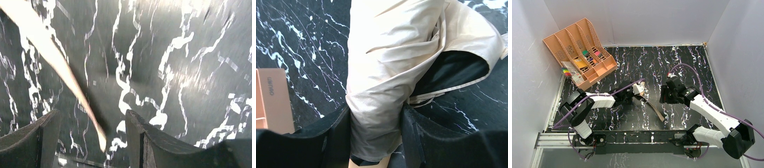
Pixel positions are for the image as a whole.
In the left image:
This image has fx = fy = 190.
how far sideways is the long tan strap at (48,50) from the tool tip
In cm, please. Roughly 6.1 cm to the left.
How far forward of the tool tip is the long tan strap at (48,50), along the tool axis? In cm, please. That'd be 11.8 cm.
